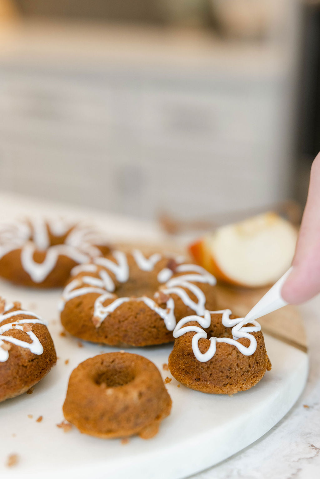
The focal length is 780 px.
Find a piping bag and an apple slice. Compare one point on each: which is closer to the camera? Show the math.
Piping bag: at (269, 300), depth ≈ 34.8 cm
Apple slice: at (248, 250), depth ≈ 49.9 cm
Comparison: 34.8 < 49.9
Closer: piping bag
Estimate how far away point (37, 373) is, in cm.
36.3
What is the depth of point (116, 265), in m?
0.450
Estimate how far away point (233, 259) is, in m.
0.490
